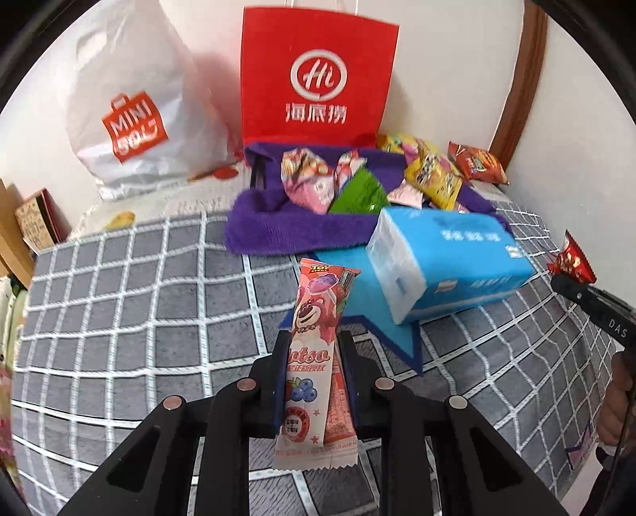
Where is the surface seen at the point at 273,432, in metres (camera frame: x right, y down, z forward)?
(-0.013, 0.050, 0.065)

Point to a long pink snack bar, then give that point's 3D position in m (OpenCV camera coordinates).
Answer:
(314,357), at (0.001, 0.034, 0.097)

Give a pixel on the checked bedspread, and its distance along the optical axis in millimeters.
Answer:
(131, 318), 162 millimeters

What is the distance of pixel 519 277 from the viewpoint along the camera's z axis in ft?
0.567

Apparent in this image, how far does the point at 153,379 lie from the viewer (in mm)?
134

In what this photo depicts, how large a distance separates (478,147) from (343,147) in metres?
0.487

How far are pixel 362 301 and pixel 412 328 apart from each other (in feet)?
0.158

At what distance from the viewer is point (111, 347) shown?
142 mm

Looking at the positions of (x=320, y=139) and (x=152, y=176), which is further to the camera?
(x=320, y=139)

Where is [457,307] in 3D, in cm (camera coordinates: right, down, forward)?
(12.7, 2.8, 18.8)

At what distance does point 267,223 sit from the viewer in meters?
0.203

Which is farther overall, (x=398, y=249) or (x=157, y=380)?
(x=398, y=249)

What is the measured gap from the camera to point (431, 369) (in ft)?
0.530

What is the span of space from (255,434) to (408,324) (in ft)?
0.516

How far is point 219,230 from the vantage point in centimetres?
23.3

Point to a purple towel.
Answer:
(286, 230)

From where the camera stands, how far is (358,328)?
183mm

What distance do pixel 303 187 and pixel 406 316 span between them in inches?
6.82

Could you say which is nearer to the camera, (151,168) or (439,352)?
(439,352)

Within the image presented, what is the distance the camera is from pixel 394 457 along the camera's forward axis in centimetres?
4.7

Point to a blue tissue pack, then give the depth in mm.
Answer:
[449, 257], 161 mm
